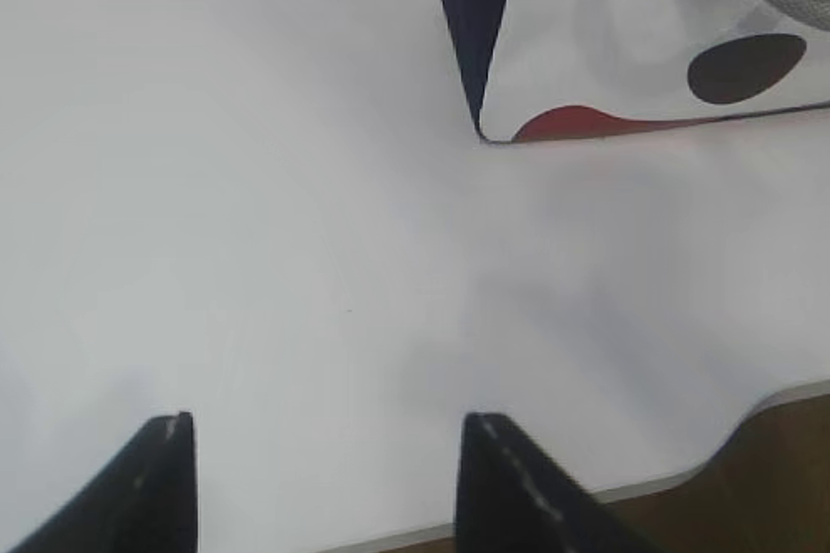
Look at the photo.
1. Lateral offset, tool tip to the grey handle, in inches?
Something like 7 inches to the right.
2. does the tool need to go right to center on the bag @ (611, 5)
yes
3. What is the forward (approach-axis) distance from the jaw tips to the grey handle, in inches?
Roughly 8 inches.
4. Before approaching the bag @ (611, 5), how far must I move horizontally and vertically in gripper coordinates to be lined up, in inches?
It's 5 inches to the right and 2 inches up in the gripper's frame.
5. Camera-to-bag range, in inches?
It's 14 inches away.
